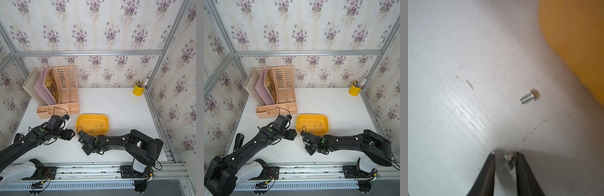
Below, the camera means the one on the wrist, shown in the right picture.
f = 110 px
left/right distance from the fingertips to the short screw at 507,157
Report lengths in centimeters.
0.4 centimetres to the right

